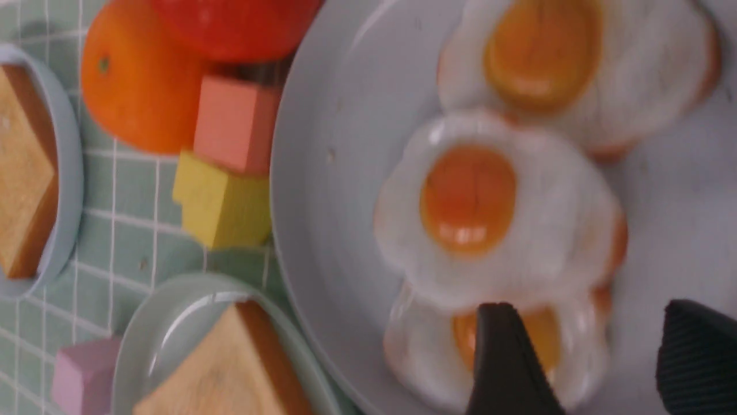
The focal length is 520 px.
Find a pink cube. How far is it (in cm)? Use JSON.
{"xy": [239, 104], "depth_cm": 22.3}
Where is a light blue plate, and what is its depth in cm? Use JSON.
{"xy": [16, 289], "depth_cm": 41.8}
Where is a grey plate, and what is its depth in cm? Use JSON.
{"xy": [359, 98], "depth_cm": 22.1}
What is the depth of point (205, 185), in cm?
23.4
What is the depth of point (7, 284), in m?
0.423
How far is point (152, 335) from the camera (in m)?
0.307
